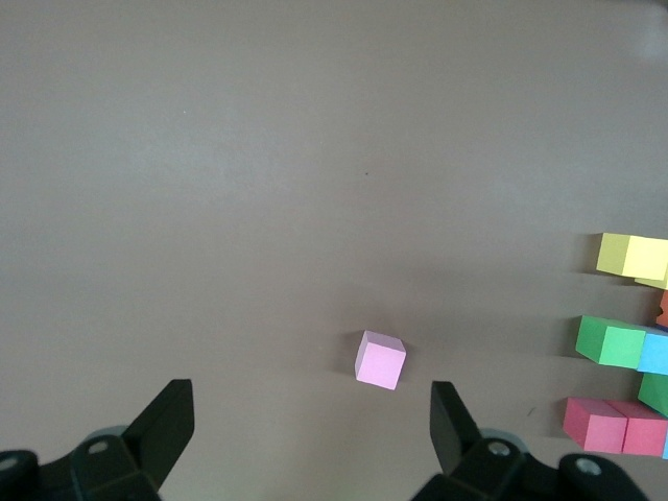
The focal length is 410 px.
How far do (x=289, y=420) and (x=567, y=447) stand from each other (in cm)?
47.5

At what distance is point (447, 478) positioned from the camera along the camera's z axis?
0.087 meters

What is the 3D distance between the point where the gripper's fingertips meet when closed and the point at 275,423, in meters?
0.556

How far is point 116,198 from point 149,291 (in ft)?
0.502

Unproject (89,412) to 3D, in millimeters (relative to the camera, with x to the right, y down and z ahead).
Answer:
(-409, 260, 660)

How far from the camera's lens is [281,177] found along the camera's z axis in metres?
0.624

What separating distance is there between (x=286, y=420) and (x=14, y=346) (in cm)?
45.5

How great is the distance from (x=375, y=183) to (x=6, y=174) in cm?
56.6

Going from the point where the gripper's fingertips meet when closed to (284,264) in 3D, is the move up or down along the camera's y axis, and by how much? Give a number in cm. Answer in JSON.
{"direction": "up", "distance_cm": 4.7}

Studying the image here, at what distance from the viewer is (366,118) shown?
0.616 meters

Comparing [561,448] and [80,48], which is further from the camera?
[561,448]

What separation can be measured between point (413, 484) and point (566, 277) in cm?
43.1

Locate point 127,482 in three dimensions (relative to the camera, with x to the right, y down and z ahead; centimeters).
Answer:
(-4.5, 4.8, 8.5)

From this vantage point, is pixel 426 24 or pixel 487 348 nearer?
pixel 426 24

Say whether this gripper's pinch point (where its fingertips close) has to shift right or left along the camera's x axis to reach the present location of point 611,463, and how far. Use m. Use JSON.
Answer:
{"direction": "right", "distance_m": 0.076}

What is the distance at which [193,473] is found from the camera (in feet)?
2.214

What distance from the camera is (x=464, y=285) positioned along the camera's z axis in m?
0.648

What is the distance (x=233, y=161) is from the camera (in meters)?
0.619

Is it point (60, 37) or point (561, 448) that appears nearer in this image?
point (60, 37)

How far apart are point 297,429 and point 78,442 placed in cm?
36.4

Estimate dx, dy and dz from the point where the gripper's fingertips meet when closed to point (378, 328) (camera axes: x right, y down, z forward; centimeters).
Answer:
(7.6, 5.6, 48.9)

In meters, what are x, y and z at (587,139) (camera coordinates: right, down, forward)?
(0.390, -0.181, 0.626)

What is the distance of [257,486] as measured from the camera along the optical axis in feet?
2.229

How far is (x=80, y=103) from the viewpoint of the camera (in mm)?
605

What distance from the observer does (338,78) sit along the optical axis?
60.9 cm
